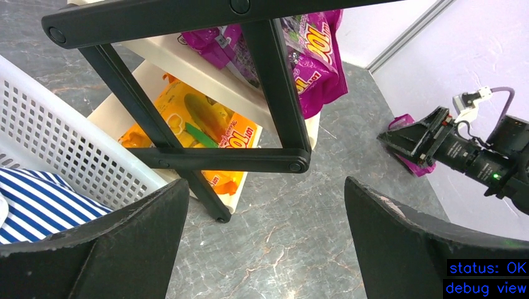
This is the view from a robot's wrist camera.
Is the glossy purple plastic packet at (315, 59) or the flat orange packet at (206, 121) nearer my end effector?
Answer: the glossy purple plastic packet
